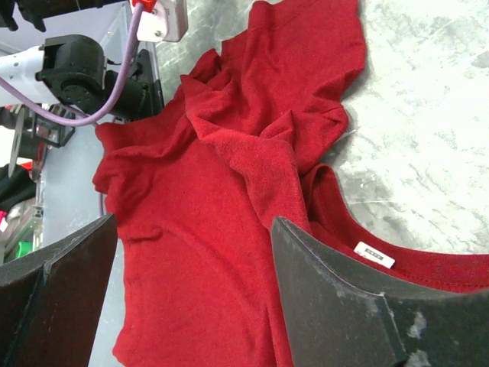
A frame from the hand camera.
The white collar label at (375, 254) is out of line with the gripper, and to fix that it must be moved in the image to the left.
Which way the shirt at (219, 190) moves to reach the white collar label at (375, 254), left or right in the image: right.
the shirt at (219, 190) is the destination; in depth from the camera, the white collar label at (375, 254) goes farther
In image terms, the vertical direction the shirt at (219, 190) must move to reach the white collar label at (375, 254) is down.
